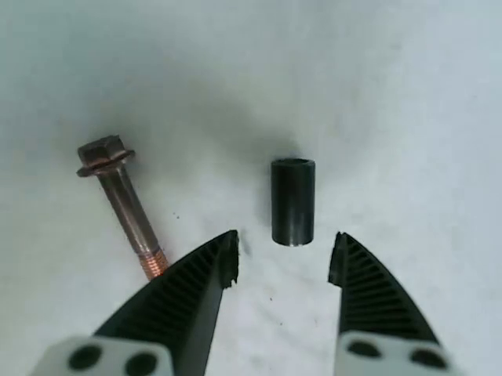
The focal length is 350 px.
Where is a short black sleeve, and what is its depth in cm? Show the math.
Pixel: (292, 200)
Edges: (292, 158), (292, 246)
Apparent size = 246 - 158 = 88 px
Physical size ≈ 3.5 cm
Distance from the camera = focal length · physical size / apparent size = 350 · 3.5 / 88 = 13.9 cm
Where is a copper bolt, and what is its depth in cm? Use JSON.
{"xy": [122, 205], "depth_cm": 12.7}
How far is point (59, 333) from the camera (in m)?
0.14
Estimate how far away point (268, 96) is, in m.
0.14
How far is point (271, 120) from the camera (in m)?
0.14
